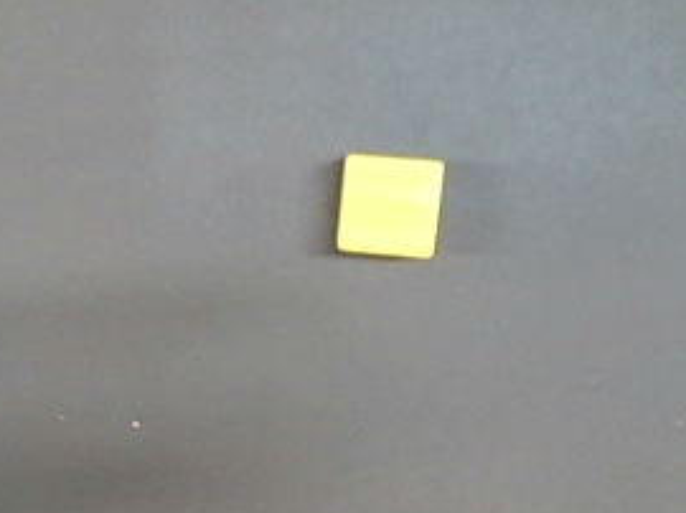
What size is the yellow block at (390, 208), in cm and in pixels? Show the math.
True size ≈ 4.9 cm
Edge pixels: (387, 254), (394, 158)
Size in pixels = √((394 - 387)² + (254 - 158)²) = 96 px
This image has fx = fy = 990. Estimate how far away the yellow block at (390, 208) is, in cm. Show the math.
Distance from the camera = focal length × true size / size in pixels = 990 × 4.9 / 96 = 50.5 cm
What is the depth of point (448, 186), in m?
0.540
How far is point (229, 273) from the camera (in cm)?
56.2
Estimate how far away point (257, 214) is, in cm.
55.4
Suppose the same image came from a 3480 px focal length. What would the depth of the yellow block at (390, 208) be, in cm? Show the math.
Distance from the camera = focal length × true size / size in pixels = 3480 × 4.9 / 96 = 177.6 cm
